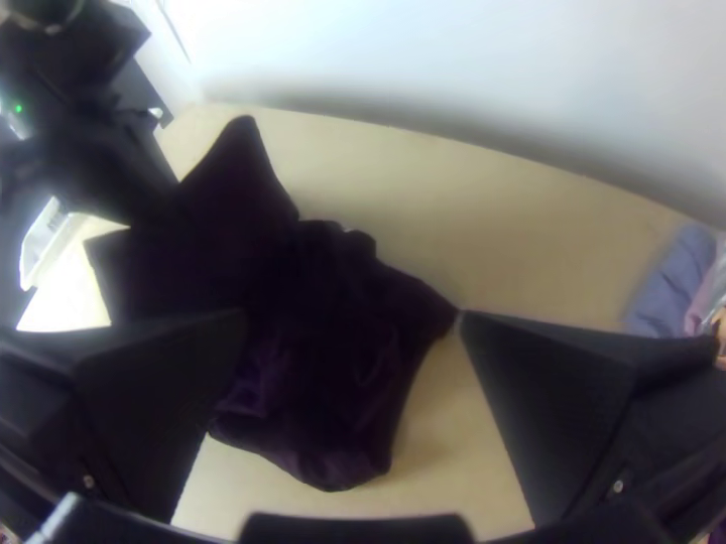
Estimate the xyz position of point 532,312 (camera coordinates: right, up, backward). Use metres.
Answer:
(0.151, -0.040, -0.283)

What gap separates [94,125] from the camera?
12.8cm

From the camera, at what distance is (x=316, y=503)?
0.810 feet

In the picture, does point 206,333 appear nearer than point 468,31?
Yes

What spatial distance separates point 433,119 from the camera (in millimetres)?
633

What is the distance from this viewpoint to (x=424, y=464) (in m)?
0.246

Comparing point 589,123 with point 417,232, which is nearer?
point 417,232

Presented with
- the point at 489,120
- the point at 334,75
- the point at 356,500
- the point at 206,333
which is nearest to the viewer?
the point at 206,333

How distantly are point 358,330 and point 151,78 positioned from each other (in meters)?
1.713

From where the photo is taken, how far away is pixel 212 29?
0.738 metres

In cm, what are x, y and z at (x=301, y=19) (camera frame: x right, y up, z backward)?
(-12.7, 51.8, -57.0)

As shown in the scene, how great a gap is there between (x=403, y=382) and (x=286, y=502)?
0.500ft

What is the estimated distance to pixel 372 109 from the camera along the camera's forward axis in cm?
70.3

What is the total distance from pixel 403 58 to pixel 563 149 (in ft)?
1.088

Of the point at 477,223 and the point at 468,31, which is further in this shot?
the point at 468,31

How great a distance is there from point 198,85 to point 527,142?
115.9 cm

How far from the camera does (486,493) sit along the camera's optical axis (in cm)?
22.1

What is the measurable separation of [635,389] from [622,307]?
295 millimetres

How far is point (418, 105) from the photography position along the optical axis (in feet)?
2.038

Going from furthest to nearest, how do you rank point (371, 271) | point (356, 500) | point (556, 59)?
point (556, 59) → point (371, 271) → point (356, 500)

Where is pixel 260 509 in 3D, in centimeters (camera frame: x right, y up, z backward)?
(-9.0, -21.9, -25.1)

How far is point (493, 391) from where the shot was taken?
0.087 metres

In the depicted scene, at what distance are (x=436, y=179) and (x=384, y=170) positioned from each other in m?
0.066
